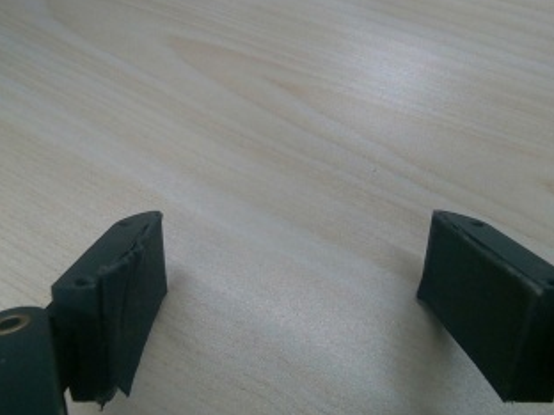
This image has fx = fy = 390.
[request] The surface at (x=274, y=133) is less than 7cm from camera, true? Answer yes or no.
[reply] no
